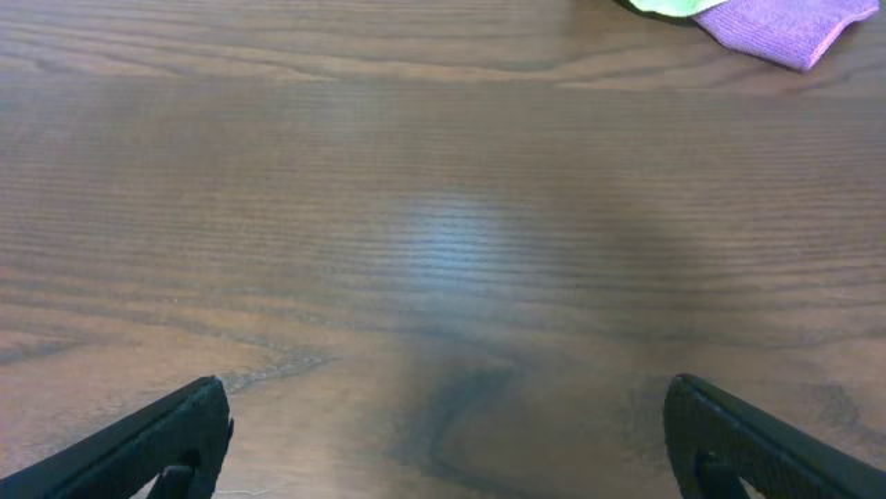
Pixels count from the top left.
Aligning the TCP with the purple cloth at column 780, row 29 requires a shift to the right.
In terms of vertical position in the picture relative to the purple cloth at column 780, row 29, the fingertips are further down.
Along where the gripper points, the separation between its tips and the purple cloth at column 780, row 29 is 234 mm.
